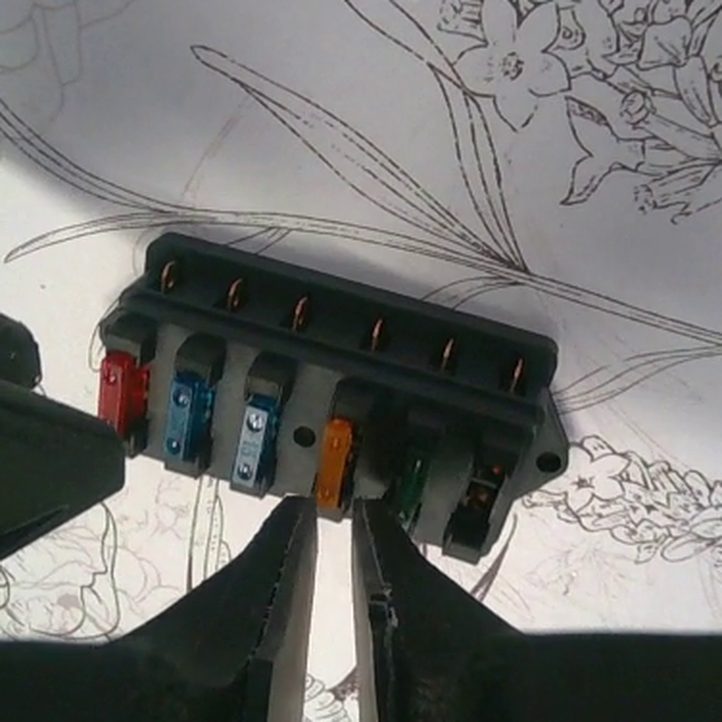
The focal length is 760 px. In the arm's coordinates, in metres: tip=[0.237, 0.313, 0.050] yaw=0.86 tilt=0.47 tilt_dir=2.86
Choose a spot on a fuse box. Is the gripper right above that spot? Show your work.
Fuse box: at (267, 375)
Spot straight below the gripper: (327, 488)
Offset right in the picture ~ -0.013 m
Offset up in the picture ~ 0.023 m
Picture right, in the arm's axes = (cos(yaw), sin(yaw)) = (cos(0.86), sin(0.86)) = (0.652, 0.758)
Picture up, in the arm's axes = (-sin(yaw), cos(yaw)) = (-0.758, 0.652)
Move = offset right * picture right + offset up * picture up = -0.013 * (0.652, 0.758) + 0.023 * (-0.758, 0.652) = (-0.026, 0.005) m
Goal = tip + move = (0.237, 0.313) + (-0.026, 0.005) = (0.211, 0.318) m
Length of the move = sqrt((-0.026)**2 + 0.005**2) = 0.026 m
Lined up (within 0.02 m)? 0.026 >= 0.02, so no
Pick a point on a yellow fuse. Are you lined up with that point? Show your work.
Yellow fuse: at (340, 433)
Spot straight below the gripper: (327, 488)
Offset right in the picture ~ 0.002 m
Offset up in the picture ~ 0.013 m
Picture right, in the arm's axes = (cos(yaw), sin(yaw)) = (cos(0.86), sin(0.86)) = (0.652, 0.758)
Picture up, in the arm's axes = (-sin(yaw), cos(yaw)) = (-0.758, 0.652)
Move = offset right * picture right + offset up * picture up = 0.002 * (0.652, 0.758) + 0.013 * (-0.758, 0.652) = (-0.009, 0.010) m
Goal = tip + move = (0.237, 0.313) + (-0.009, 0.010) = (0.228, 0.323) m
Length of the move = sqrt((-0.009)**2 + 0.010**2) = 0.013 m
Lined up (within 0.02 m)? 0.013 < 0.02, so yes
